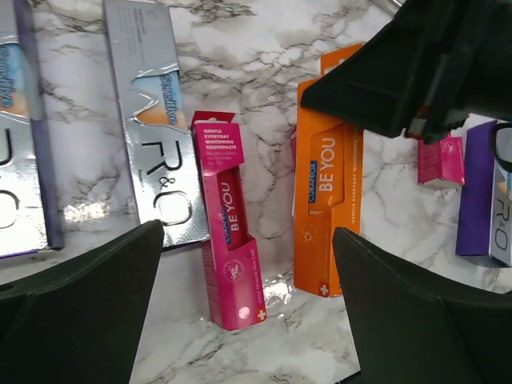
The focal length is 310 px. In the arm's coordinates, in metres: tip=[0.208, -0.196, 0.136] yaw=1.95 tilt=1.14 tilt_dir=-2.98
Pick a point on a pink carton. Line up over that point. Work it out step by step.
Pink carton: pixel (230, 254)
Going straight down, the gripper lands at: (198, 245)
Offset right in the picture: about 0.024 m
Offset up in the picture: about -0.005 m
Picture right, in the arm's axes = (cos(yaw), sin(yaw)) = (cos(1.95), sin(1.95)) = (-0.370, 0.929)
Picture up, in the arm's axes = (-sin(yaw), cos(yaw)) = (-0.929, -0.370)
Move = offset right * picture right + offset up * picture up = 0.024 * (-0.370, 0.929) + (-0.005) * (-0.929, -0.370) = (-0.004, 0.024) m
New position = tip + move = (0.208, -0.196) + (-0.004, 0.024) = (0.204, -0.172) m
Distance to move = sqrt((-0.004)^2 + 0.024^2) = 0.024 m
Lined up before moving (within 0.02 m)? 0.024 >= 0.02, so no
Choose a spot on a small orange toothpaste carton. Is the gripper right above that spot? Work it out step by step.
Small orange toothpaste carton: pixel (330, 143)
Going straight down, the gripper lands at: (198, 245)
Offset right in the picture: about 0.082 m
Offset up in the picture: about 0.073 m
Picture right, in the arm's axes = (cos(yaw), sin(yaw)) = (cos(1.95), sin(1.95)) = (-0.370, 0.929)
Picture up, in the arm's axes = (-sin(yaw), cos(yaw)) = (-0.929, -0.370)
Move = offset right * picture right + offset up * picture up = 0.082 * (-0.370, 0.929) + 0.073 * (-0.929, -0.370) = (-0.098, 0.049) m
New position = tip + move = (0.208, -0.196) + (-0.098, 0.049) = (0.110, -0.147) m
Distance to move = sqrt((-0.098)^2 + 0.049^2) = 0.110 m
Lined up (within 0.02 m)? 0.110 >= 0.02, so no
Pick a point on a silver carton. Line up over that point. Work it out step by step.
Silver carton: pixel (138, 27)
Going straight down, the gripper lands at: (198, 245)
Offset right in the picture: about -0.055 m
Offset up in the picture: about 0.157 m
Picture right, in the arm's axes = (cos(yaw), sin(yaw)) = (cos(1.95), sin(1.95)) = (-0.370, 0.929)
Picture up, in the arm's axes = (-sin(yaw), cos(yaw)) = (-0.929, -0.370)
Move = offset right * picture right + offset up * picture up = -0.055 * (-0.370, 0.929) + 0.157 * (-0.929, -0.370) = (-0.126, -0.109) m
New position = tip + move = (0.208, -0.196) + (-0.126, -0.109) = (0.082, -0.305) m
Distance to move = sqrt((-0.126)^2 + (-0.109)^2) = 0.167 m
Lined up before moving (within 0.02 m)? 0.167 >= 0.02, so no
